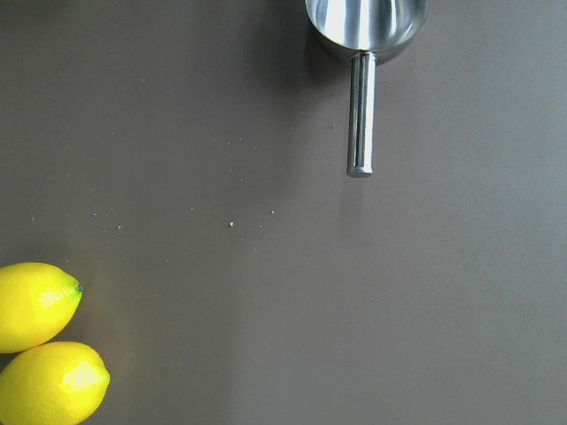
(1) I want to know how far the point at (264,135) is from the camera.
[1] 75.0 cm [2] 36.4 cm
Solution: [2]
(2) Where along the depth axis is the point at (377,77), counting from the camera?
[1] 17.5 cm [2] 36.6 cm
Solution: [2]
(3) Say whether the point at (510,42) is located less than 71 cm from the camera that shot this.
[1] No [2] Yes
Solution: [2]
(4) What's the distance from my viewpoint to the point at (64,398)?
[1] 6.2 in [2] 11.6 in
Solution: [2]
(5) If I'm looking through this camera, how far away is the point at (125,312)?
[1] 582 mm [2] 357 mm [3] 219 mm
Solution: [2]
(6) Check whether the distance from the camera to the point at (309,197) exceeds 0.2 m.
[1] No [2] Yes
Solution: [2]
